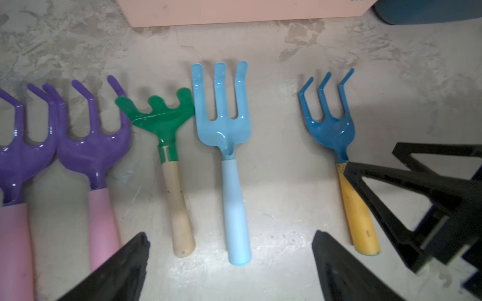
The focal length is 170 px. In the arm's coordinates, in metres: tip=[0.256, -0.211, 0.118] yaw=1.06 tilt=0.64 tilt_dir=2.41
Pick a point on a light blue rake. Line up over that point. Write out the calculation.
Light blue rake: at (221, 125)
Where the gripper would land: (220, 207)
Gap right in the image ~ 0.000 m
Gap up in the image ~ 0.090 m
Image right, in the arm's axes = (cos(yaw), sin(yaw)) = (cos(1.06), sin(1.06)) = (0.489, 0.872)
Image up, in the arm's axes = (-sin(yaw), cos(yaw)) = (-0.872, 0.489)
Move = gap right * image right + gap up * image up = 0.000 * (0.489, 0.872) + 0.090 * (-0.872, 0.489) = (-0.078, 0.044) m
New position = tip + move = (0.256, -0.211) + (-0.078, 0.044) = (0.178, -0.167) m
Distance to move = sqrt((-0.078)**2 + 0.044**2) = 0.090 m
Already lined up (within 0.02 m)? 0.090 >= 0.02, so no
